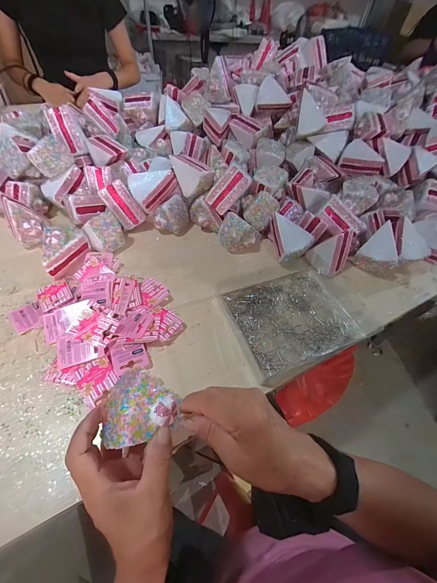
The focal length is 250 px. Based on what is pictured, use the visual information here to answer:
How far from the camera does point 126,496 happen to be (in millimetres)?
197

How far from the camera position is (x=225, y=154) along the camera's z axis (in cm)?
56.7

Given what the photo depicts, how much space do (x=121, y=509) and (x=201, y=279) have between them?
13.24 inches

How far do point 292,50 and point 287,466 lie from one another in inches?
44.02

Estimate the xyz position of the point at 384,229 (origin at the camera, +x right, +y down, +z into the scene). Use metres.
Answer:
(0.335, -0.124, 0.495)

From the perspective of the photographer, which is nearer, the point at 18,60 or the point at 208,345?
the point at 208,345

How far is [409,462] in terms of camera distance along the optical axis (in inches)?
53.66

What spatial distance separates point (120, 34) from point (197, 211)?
1.176 m

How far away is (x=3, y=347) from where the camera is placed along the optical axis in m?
0.359

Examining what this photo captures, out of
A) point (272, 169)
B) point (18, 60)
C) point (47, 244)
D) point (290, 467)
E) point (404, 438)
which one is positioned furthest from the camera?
point (404, 438)

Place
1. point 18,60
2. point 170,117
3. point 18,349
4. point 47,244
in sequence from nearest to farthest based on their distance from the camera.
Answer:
point 18,349
point 47,244
point 170,117
point 18,60

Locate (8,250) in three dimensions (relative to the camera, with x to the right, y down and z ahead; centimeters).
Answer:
(-40.4, -7.9, 47.4)

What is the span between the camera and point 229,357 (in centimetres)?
37.6

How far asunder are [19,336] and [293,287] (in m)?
0.460

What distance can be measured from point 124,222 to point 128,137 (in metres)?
0.342

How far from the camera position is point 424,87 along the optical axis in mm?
824

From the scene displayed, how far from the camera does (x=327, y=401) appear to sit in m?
1.169

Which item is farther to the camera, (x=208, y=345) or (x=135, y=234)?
(x=135, y=234)

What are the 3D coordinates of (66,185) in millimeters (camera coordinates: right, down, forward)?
(-319, -222, 515)

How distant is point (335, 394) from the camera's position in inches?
46.37

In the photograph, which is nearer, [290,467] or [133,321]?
[290,467]

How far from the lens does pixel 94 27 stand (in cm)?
99.8

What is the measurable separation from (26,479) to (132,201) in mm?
443
